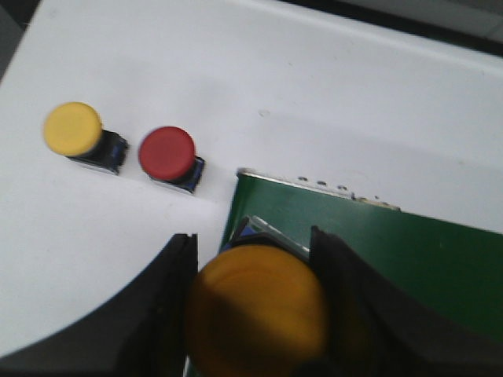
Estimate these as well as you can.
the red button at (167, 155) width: 3.6 cm
